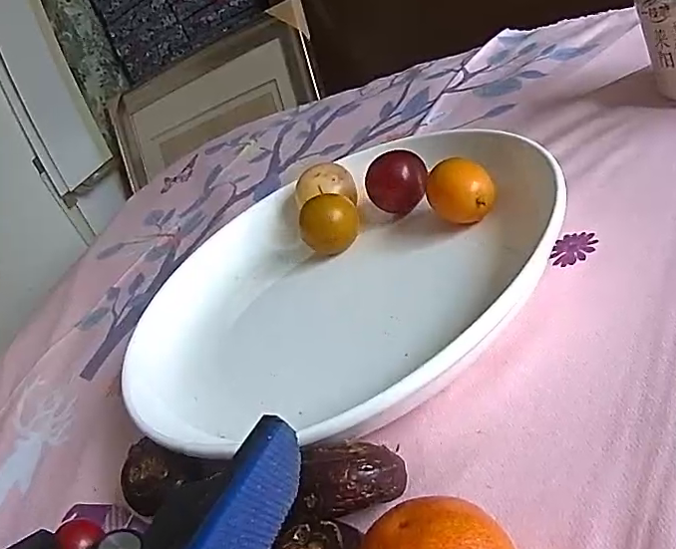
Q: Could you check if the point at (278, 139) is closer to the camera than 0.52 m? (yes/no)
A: no
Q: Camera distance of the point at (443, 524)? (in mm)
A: ~157 mm
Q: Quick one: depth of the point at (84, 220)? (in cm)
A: ~157.6 cm
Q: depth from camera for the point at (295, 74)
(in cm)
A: ~129.4 cm
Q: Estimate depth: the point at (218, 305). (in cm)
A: ~39.7 cm
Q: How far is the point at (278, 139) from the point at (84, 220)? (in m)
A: ~1.121 m
